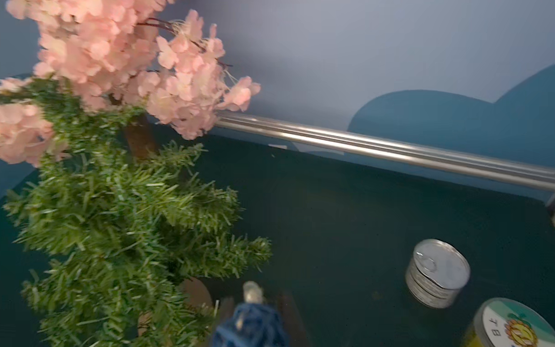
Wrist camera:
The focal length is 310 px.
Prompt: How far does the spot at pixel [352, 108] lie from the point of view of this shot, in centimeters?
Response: 66.6 centimeters

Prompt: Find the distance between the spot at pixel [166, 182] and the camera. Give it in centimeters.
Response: 26.7 centimeters

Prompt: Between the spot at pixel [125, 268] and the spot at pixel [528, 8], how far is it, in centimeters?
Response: 63.7 centimeters

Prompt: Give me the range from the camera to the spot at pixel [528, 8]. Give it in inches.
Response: 19.0 inches

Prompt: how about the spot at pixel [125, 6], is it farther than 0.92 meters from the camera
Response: no

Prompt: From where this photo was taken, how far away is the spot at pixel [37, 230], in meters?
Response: 0.240 meters

